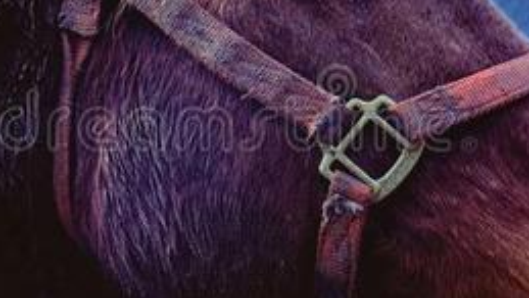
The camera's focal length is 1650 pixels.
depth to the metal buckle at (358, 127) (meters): 0.969
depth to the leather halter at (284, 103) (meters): 0.981
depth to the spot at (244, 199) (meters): 0.987
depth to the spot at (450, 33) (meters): 0.998
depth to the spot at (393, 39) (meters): 0.993
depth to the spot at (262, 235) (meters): 0.982
